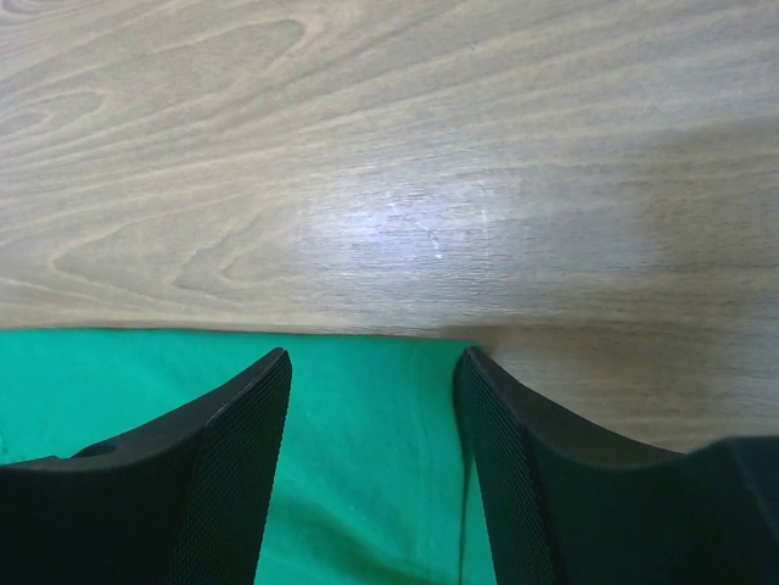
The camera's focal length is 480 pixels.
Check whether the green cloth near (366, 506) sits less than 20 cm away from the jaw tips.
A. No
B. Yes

B

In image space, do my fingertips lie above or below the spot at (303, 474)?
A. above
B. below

A

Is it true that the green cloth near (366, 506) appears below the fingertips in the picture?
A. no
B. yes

B

